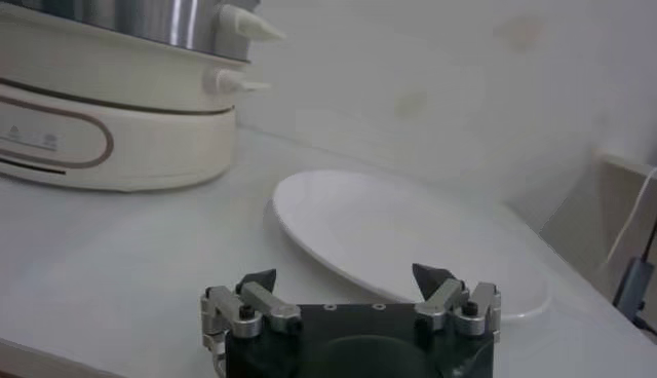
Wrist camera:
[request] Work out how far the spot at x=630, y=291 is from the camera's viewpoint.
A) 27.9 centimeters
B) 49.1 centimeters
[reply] B) 49.1 centimeters
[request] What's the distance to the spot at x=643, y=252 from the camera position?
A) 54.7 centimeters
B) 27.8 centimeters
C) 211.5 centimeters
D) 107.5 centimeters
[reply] A) 54.7 centimeters
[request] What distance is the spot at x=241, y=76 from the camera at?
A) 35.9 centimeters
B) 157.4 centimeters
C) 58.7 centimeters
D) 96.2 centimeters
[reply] A) 35.9 centimeters
